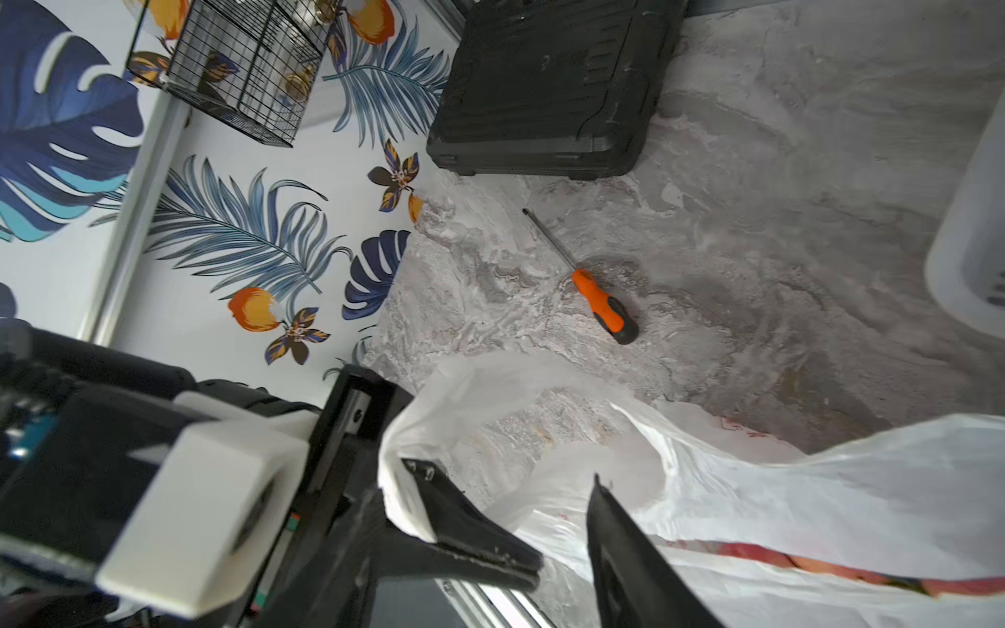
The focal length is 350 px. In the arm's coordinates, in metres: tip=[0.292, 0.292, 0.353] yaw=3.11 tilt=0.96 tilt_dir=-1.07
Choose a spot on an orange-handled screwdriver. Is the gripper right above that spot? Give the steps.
Orange-handled screwdriver: pixel (598, 304)
Where the gripper would land: (688, 455)
Offset right in the picture ≈ -0.067 m
Offset up in the picture ≈ 0.155 m
Picture right, in the arm's axes = (cos(yaw), sin(yaw)) = (cos(3.11), sin(3.11)) = (-1.000, 0.032)
Picture up, in the arm's axes = (-sin(yaw), cos(yaw)) = (-0.032, -1.000)
Move = offset right × picture right + offset up × picture up = -0.067 × (-1.000, 0.032) + 0.155 × (-0.032, -1.000) = (0.062, -0.157) m
Target = tip + move = (0.292, 0.292) + (0.062, -0.157) = (0.354, 0.135) m
Length of the move = √(0.062² + (-0.157)²) = 0.169 m
Lined up (within 0.02 m)? 0.169 ≥ 0.02, so no
